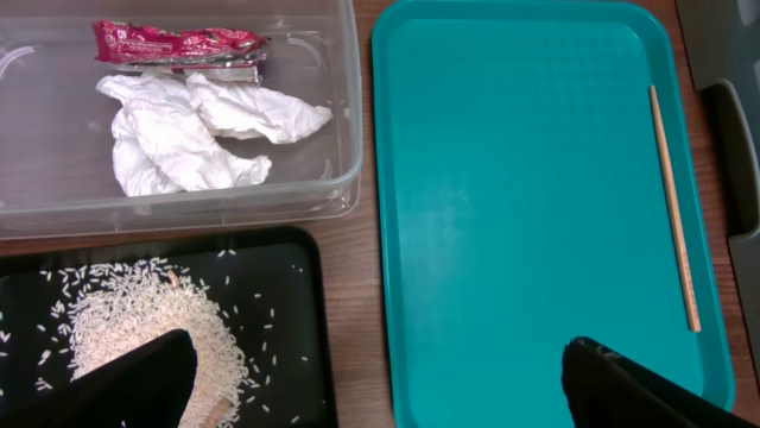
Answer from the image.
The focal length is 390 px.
Suppose a fan blew on the white tissue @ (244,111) from the side that faces away from the centre of the picture. Which way would it get pushed, right or left?
Right.
If the white tissue swapped spots with whatever lies at the centre of the frame, would the centre item head left or right?
Left.
